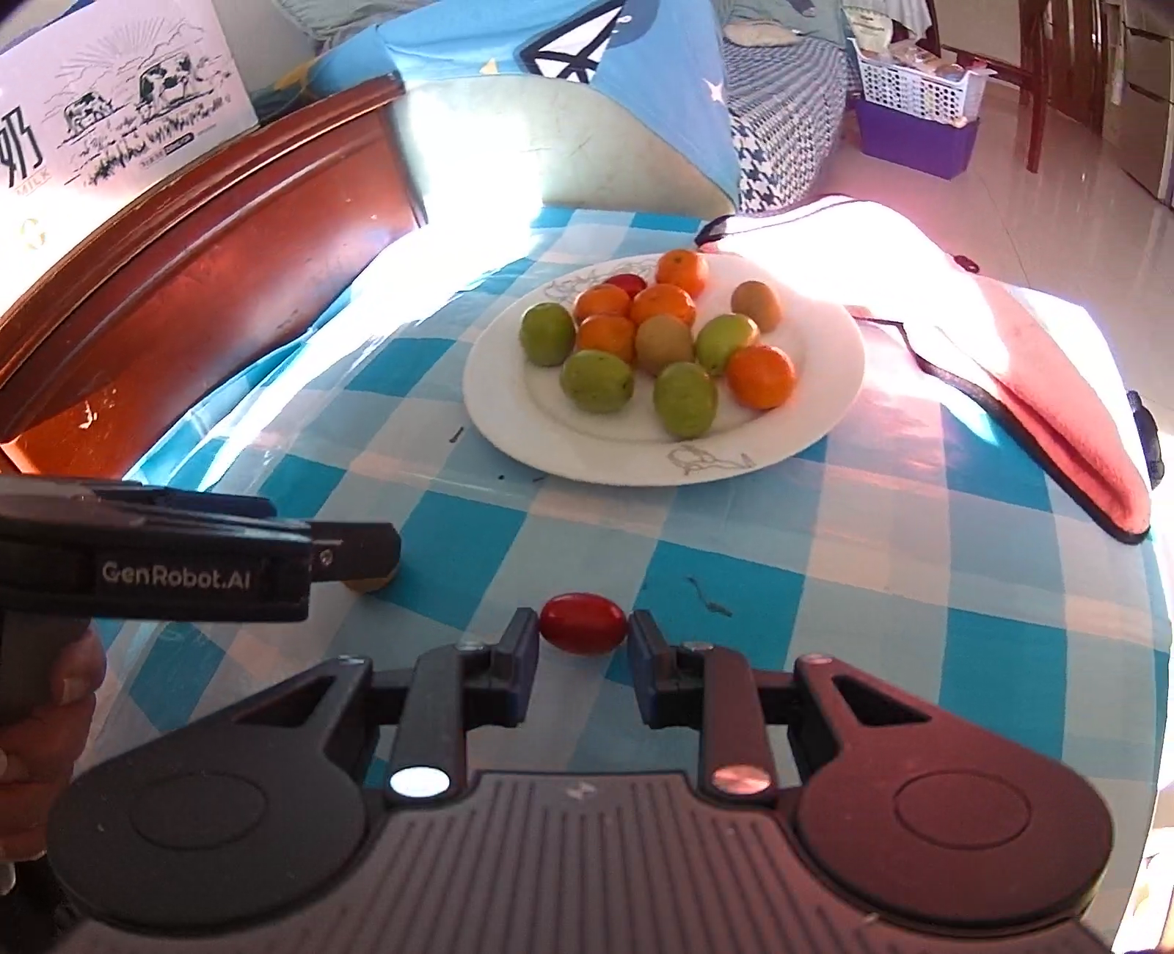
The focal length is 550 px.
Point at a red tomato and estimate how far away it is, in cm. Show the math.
Position in the image: (585, 624)
Edge pixels: (582, 593), (582, 654)
Span in the image = 654 - 593 = 61 px
True span ≈ 1.6 cm
Distance = focal length * true span / span in the image = 550 * 1.6 / 61 = 14.4 cm
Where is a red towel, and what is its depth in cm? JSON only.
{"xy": [968, 332], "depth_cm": 20.9}
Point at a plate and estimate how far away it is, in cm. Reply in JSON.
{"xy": [515, 402], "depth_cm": 25.8}
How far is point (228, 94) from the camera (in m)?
0.299
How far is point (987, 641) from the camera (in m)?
0.149
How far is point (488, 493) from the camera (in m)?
0.238
